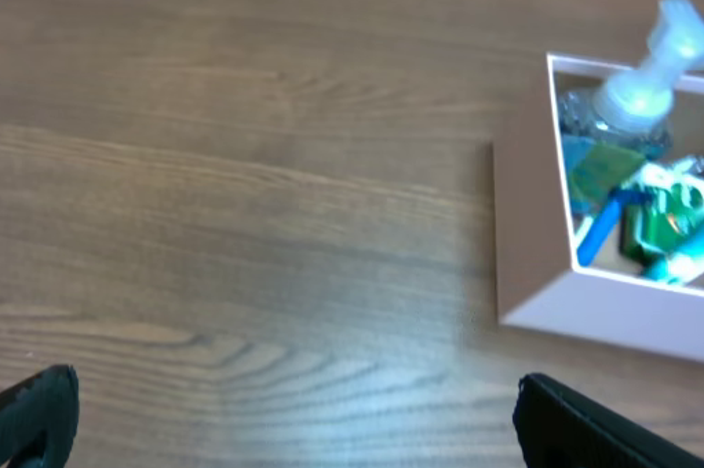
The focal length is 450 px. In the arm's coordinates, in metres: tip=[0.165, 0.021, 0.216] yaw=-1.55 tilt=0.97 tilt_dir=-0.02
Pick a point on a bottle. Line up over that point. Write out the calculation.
Bottle: at (616, 134)
Going straight down, the gripper lands at: (278, 451)
Offset right in the picture ~ 0.221 m
Offset up in the picture ~ 0.186 m
Picture right, in the arm's axes = (cos(yaw), sin(yaw)) = (cos(-1.55), sin(-1.55)) = (0.021, -1.000)
Picture up, in the arm's axes = (-sin(yaw), cos(yaw)) = (1.000, 0.021)
Move = offset right * picture right + offset up * picture up = 0.221 * (0.021, -1.000) + 0.186 * (1.000, 0.021) = (0.191, -0.217) m
New position = tip + move = (0.165, 0.021) + (0.191, -0.217) = (0.356, -0.196) m
Length of the move = sqrt(0.191**2 + (-0.217)**2) = 0.289 m
Already lined up (within 0.02 m)? 0.289 >= 0.02, so no
